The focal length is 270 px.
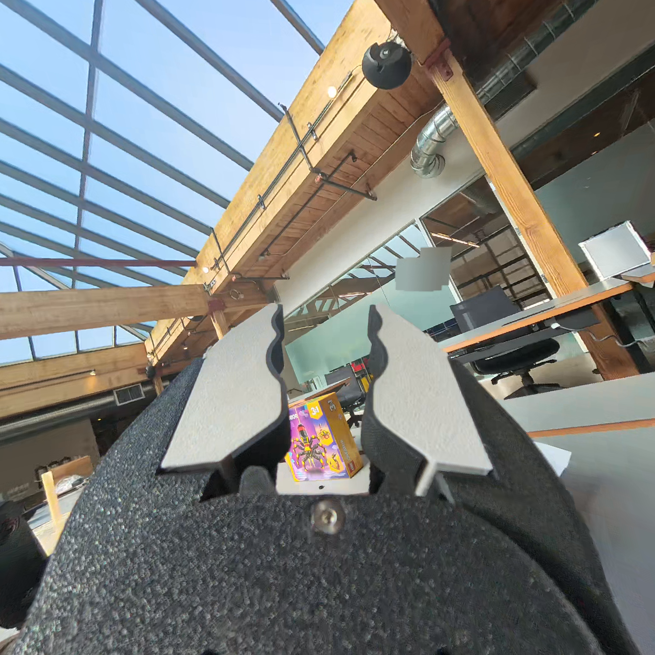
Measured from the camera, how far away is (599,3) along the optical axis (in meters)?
2.475

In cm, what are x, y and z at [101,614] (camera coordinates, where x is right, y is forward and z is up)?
(-3.2, 3.9, -4.1)

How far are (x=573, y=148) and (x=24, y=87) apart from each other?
239.35 inches

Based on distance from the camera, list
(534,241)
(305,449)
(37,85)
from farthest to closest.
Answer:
(37,85), (534,241), (305,449)

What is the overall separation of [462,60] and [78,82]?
14.180ft

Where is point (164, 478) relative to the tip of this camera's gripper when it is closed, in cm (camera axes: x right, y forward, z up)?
(-3.4, -8.5, -4.2)

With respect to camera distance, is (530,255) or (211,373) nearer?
(211,373)

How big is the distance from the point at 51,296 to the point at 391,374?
212.88 inches

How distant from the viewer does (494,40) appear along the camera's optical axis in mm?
2849

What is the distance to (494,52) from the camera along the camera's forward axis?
9.266 ft

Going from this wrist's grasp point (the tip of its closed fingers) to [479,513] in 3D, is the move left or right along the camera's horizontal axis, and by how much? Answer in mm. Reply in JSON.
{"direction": "right", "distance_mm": 30}

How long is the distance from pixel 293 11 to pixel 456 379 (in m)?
4.222

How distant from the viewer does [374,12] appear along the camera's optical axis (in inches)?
98.38

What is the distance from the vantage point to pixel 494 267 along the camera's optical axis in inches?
140.29

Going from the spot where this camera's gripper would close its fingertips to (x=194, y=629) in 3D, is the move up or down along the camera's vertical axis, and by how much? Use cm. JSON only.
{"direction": "down", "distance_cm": 5.2}

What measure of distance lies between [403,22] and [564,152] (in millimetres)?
2159

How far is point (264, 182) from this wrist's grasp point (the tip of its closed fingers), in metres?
4.278

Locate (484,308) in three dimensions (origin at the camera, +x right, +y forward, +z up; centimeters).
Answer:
(136.8, 239.7, 16.5)

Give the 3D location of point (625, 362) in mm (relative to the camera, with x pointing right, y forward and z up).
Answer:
(1939, 1786, -229)

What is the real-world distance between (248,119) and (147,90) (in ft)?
3.875

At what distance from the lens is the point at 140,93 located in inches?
130.55

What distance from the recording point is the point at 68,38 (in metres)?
2.871

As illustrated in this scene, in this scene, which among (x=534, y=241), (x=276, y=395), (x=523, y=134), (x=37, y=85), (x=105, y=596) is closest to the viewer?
(x=105, y=596)

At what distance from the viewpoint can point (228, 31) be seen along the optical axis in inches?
112.65

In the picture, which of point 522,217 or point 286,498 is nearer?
point 286,498

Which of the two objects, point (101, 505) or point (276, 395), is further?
point (276, 395)

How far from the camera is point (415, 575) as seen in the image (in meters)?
0.043
